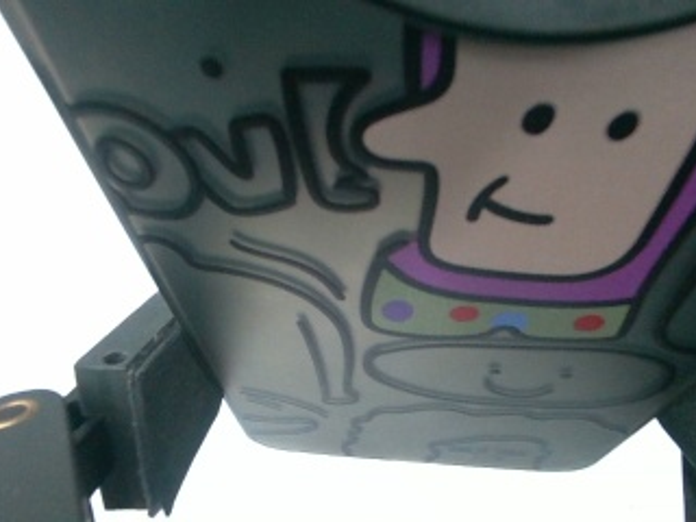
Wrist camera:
measured distance the case at pixel x=349, y=238 to the point at x=507, y=488: 133 millimeters.
measured distance the point at x=673, y=364 to the point at x=570, y=168: 38 millimeters.
measured distance the point at x=275, y=488 to the point at x=579, y=249: 140 millimeters.
measured distance the point at x=246, y=103 to the point at x=346, y=442: 70 millimeters.
larger camera distance the point at x=346, y=442 or the case at pixel x=349, y=238: The point at x=346, y=442.
